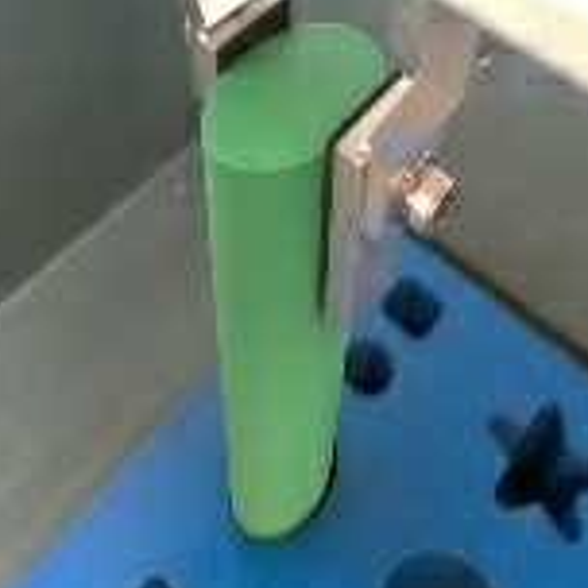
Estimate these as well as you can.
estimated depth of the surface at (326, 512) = 211 mm
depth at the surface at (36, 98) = 307 mm
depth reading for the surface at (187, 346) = 309 mm
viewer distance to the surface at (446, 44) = 100 mm
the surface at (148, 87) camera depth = 357 mm
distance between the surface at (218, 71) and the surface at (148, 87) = 248 mm
